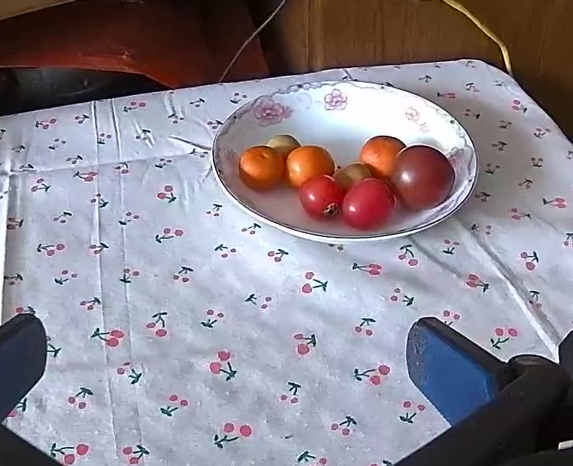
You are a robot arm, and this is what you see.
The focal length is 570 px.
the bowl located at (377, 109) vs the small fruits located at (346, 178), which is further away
The bowl is the more distant one.
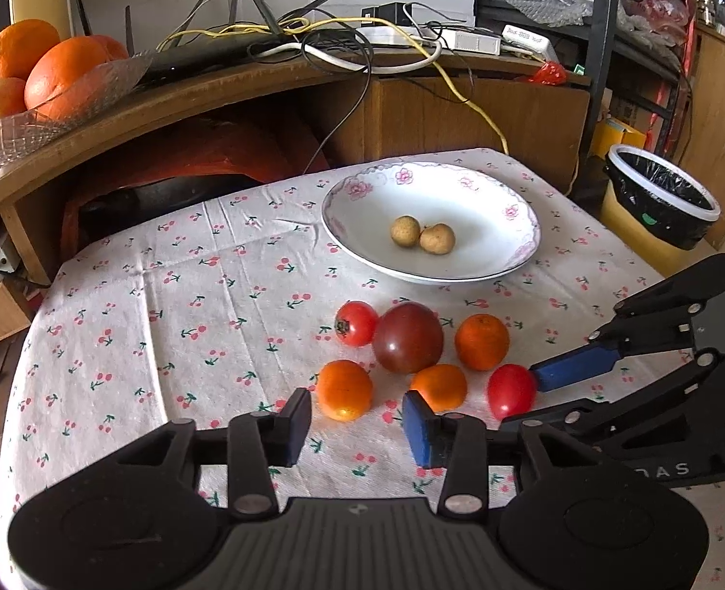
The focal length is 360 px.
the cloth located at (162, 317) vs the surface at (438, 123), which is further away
The surface at (438, 123) is the more distant one.
